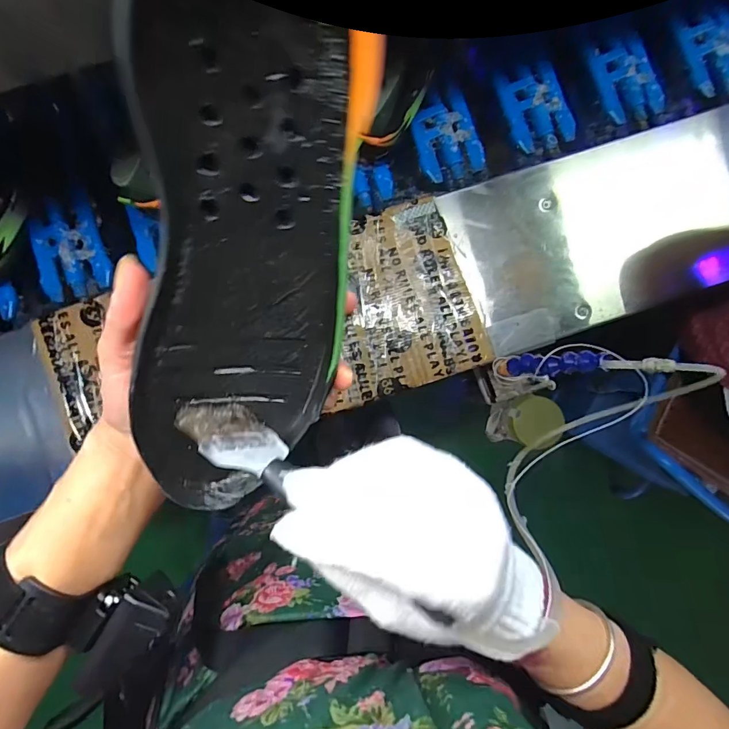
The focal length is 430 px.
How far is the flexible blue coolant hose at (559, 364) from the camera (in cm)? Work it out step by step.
Edge pixels: (505, 367), (613, 359)
True size ≈ 13.1 cm
Size in the image = √((613 - 505)² + (367 - 359)²) = 108 px
Distance from the camera = focal length × true size / size in the image = 430 × 13.1 / 108 = 52.2 cm
